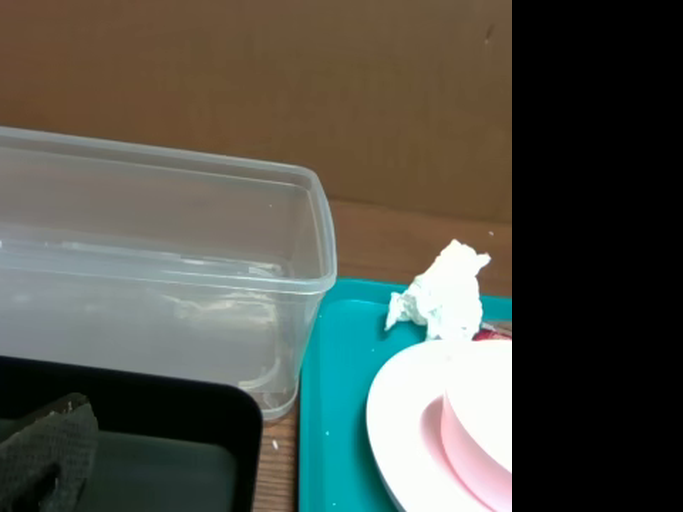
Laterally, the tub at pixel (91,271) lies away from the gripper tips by 115 mm to the left.
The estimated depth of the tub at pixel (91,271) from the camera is 233 mm.
